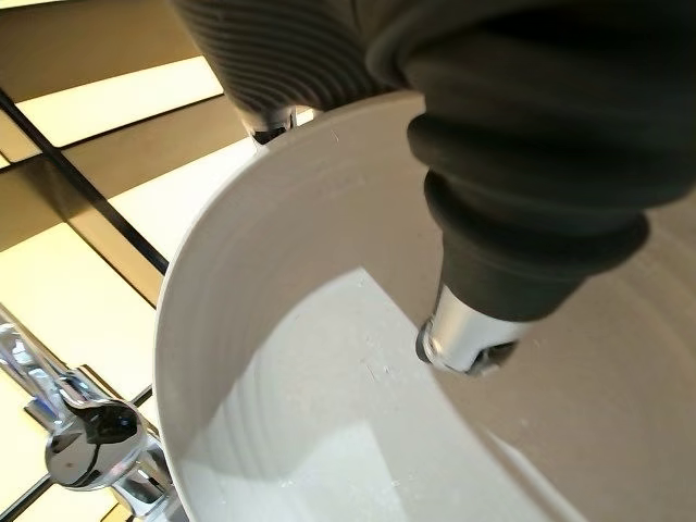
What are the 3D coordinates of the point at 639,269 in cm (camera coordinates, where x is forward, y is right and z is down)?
(11.2, 9.4, -0.4)

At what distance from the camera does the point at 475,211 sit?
6.2 centimetres

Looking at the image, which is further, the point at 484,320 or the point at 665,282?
the point at 665,282

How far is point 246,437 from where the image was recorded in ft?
0.474

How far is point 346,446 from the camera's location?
142 millimetres

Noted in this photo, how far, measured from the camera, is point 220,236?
126mm

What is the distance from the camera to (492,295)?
0.238 ft

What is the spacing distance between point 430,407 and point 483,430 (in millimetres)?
21

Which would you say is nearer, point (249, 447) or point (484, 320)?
point (484, 320)

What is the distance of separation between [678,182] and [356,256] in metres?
0.098

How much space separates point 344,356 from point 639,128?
0.387ft

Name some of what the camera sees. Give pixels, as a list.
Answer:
- plate [325, 370]

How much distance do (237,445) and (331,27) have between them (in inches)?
5.83

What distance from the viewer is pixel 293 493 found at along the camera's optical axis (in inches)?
5.56

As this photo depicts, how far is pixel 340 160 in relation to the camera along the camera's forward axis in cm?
11.0

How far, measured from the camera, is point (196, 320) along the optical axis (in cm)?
13.5

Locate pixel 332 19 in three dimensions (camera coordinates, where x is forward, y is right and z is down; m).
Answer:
(0.063, -0.004, -0.049)

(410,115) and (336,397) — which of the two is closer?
(410,115)
